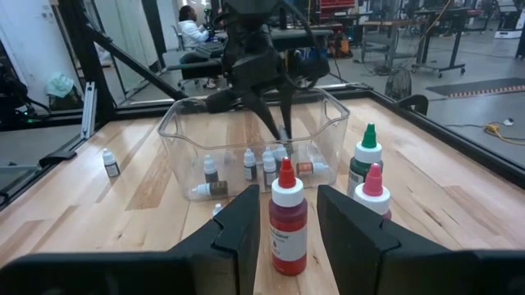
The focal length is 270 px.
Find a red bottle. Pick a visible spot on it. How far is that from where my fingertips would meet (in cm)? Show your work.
Where the fingertips would meet: at (289, 193), depth: about 10.9 cm
Red bottle: at (287, 217), depth: about 22.5 cm
Ahead = object depth - fingertip depth = 22.5 - 10.9 = 11.6 cm
Right of the fingertips: about 1.0 cm
Down from the fingertips: about 4.0 cm
Straight-line distance = sqrt(ahead^2 + right^2 + down^2) = sqrt(11.6^2 + 1.0^2 + 4.0^2) = 12.3 cm
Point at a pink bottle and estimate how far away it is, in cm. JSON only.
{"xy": [372, 191], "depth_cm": 20.7}
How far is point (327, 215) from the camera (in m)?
0.090
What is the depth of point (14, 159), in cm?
55.9
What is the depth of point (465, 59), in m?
3.741
